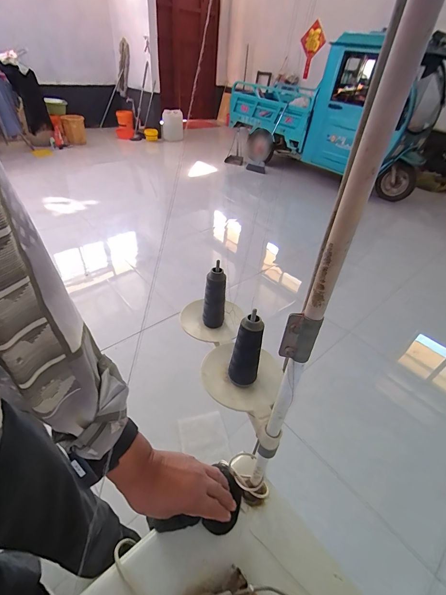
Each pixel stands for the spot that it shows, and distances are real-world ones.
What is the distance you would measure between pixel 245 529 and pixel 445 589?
3.837 feet

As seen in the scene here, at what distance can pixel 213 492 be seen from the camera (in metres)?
0.407

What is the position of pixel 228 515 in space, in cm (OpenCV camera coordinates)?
(0.9, 33.9, 42.6)

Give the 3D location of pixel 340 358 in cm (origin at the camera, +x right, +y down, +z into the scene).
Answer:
(70.1, 37.0, 166.3)

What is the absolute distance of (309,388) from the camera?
1615 mm

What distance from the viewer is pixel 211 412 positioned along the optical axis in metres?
1.403

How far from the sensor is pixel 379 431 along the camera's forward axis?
140.2cm

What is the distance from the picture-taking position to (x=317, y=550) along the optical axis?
419 millimetres

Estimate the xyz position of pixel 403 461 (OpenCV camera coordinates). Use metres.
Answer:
(0.858, 0.781, 1.334)

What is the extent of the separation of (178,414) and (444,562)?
1.178m

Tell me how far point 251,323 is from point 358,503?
1.277 meters

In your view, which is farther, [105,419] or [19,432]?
[19,432]

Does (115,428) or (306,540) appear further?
(306,540)

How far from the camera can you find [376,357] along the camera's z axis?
5.437 feet

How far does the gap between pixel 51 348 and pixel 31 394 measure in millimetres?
49

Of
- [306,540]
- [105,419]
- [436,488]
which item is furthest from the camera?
[436,488]

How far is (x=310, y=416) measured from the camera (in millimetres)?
1538

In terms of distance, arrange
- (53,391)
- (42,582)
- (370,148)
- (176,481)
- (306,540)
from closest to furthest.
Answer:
1. (370,148)
2. (53,391)
3. (176,481)
4. (306,540)
5. (42,582)

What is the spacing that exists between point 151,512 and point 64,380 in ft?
0.724

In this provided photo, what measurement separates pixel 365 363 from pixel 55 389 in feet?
5.569

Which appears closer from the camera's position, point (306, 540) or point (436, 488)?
point (306, 540)

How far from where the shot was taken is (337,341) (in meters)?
1.817

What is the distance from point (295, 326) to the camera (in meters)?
0.245
